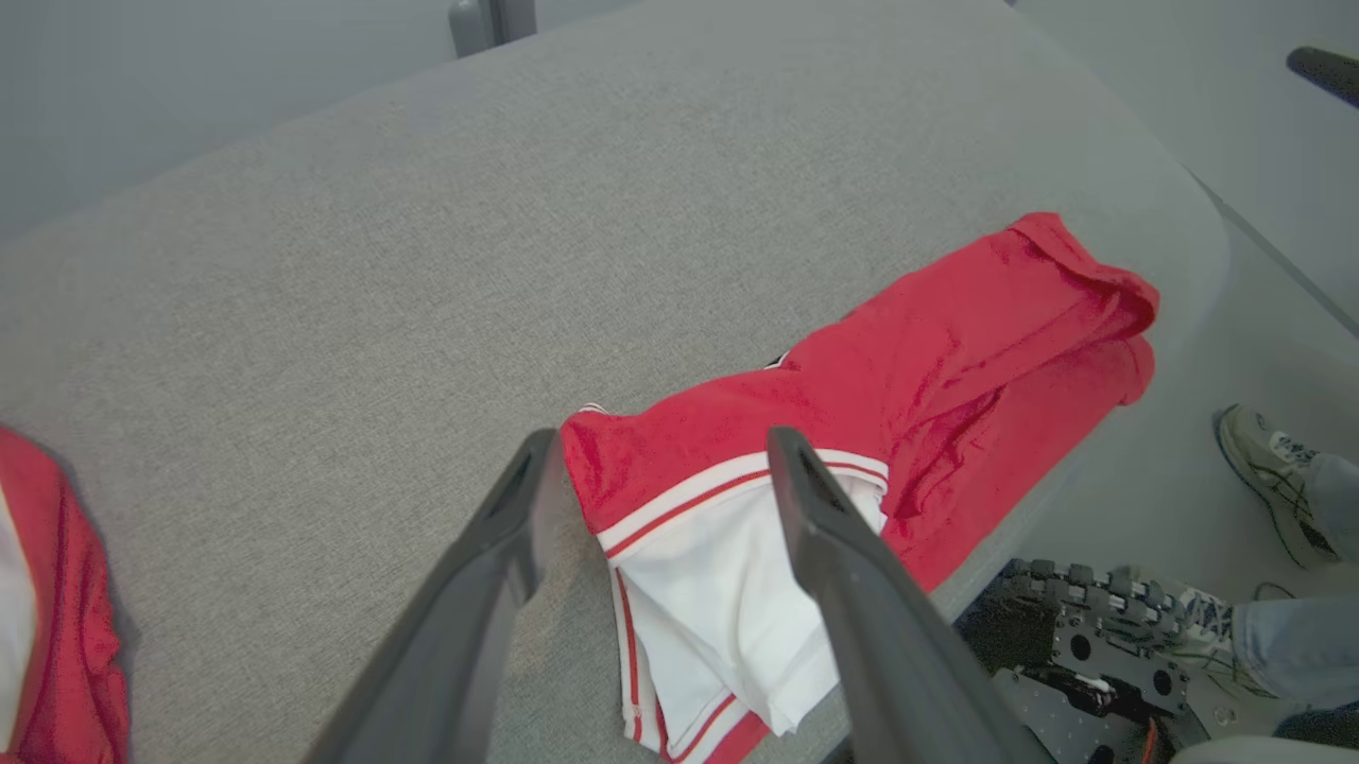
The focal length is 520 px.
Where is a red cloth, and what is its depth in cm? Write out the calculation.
Position in the image: (974, 369)
Opposite edges: (834, 323), (946, 577)
Apparent size = √((946 - 834)² + (577 - 323)²) = 278 px
Real size ≈ 15.4 cm
Distance from the camera = focal length × real size / apparent size = 520 × 15.4 / 278 = 28.8 cm
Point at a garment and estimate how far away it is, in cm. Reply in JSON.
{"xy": [941, 394], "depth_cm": 30.3}
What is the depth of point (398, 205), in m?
0.311
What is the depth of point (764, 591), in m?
0.248
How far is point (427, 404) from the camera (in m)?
0.268
